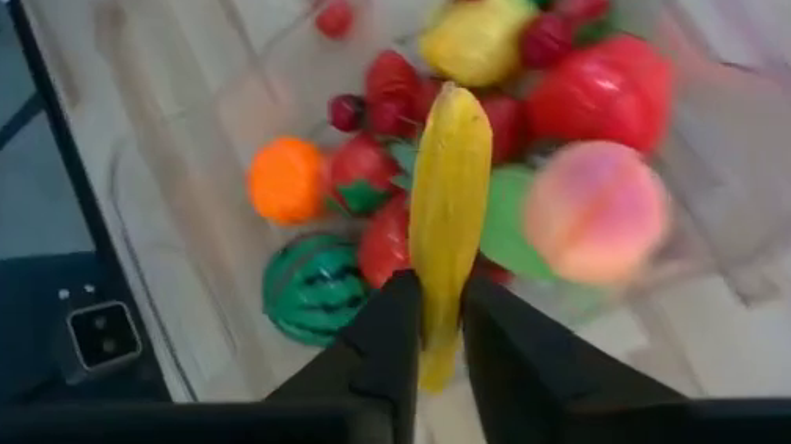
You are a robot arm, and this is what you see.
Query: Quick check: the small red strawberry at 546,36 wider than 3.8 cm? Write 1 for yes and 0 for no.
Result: 0
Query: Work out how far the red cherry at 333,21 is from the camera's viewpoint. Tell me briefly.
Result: Approximately 29.8 cm.
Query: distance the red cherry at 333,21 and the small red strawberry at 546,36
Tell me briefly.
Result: Best guess: 13.2 cm.
